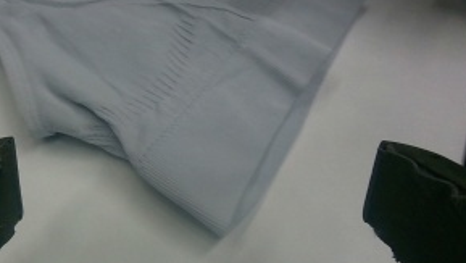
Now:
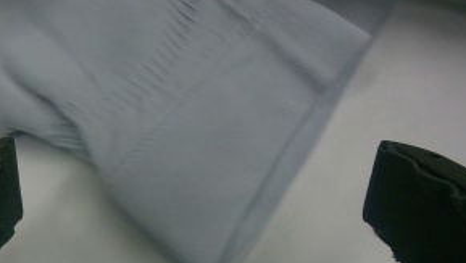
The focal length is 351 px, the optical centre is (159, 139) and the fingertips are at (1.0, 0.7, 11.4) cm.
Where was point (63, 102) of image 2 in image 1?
[97, 106]
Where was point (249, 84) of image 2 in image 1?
[240, 90]
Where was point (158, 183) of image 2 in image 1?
[179, 165]
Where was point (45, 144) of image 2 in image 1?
[81, 143]
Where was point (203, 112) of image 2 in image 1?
[207, 111]
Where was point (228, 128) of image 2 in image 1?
[227, 123]
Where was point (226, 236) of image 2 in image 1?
[235, 202]
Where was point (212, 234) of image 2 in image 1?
[224, 200]
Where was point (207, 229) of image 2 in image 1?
[220, 197]
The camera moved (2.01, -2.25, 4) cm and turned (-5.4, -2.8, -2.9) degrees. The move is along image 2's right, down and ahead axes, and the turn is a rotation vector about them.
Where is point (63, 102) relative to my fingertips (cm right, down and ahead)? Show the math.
Match in image 1: (97, 106)
Lens distortion: small
With the camera's turn undone = (97, 106) rotated by (5.4, 2.8, 2.9) degrees = (116, 70)
Parallax in x = 116 − 63 = 53 px
Pixels from centre = 116 − 159 = -43 px
Depth = (focal length × move right − pixels from centre × move ahead) / parallax = (351 × 2.01 − (-43) × 4) / 53 = (705.51 − (-172)) / 53 = 877.51 / 53 = 16.6 cm
Right of the camera = (x − centre x) × depth / focal length = (63 − 159) × 16.6 / 351 = -4.5 cm
Down from the camera = (y − centre y) × depth / focal length = (102 − 139) × 16.6 / 351 = -1.7 cm
Offset = (right, down, depth) − fingertips = (-4.5, -1.7, 16.6) − (1.0, 0.7, 11.4) = (-5.5, -2.4, 5.2) cm
If I closed now, would that point be between the fingertips? no
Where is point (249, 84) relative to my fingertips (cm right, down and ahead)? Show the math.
Match in image 1: (240, 90)
Lens distortion: small
With the camera's turn undone = (240, 90) rotated by (5.4, 2.8, 2.9) degrees = (263, 60)
Parallax in y = 60 − 84 = -24 px
Pixels from centre = 60 − 139 = -79 px
Depth = (focal length × move down − pixels from centre × move ahead) / parallax = (351 × (-2.25) − (-79) × 4) / (-24) = (-789.75 − (-316)) / (-24) = -473.75 / (-24) = 19.7 cm
Right of the camera = (x − centre x) × depth / focal length = (249 − 159) × 19.7 / 351 = 5.1 cm
Down from the camera = (y − centre y) × depth / focal length = (84 − 139) × 19.7 / 351 = -3.1 cm
Offset = (right, down, depth) − fingertips = (5.1, -3.1, 19.7) − (1.0, 0.7, 11.4) = (4.1, -3.8, 8.3) cm
If I closed now, would that point be between the fingertips? no
